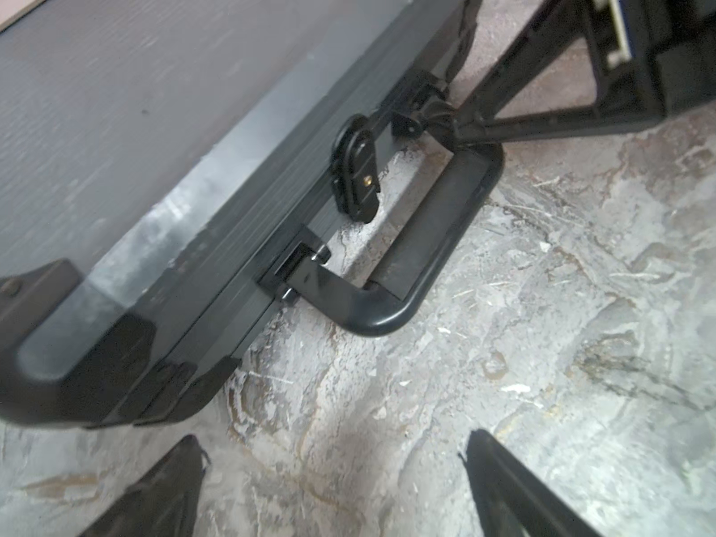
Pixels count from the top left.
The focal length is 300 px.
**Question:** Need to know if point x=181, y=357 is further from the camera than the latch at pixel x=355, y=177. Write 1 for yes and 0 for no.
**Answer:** 0

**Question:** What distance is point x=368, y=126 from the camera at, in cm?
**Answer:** 15.7 cm

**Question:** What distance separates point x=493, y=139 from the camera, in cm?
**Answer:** 16.0 cm

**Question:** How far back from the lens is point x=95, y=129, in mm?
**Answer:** 111 mm

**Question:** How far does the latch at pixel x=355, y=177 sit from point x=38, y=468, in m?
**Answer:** 0.235 m

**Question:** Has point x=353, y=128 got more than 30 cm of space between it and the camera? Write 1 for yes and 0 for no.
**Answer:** 0

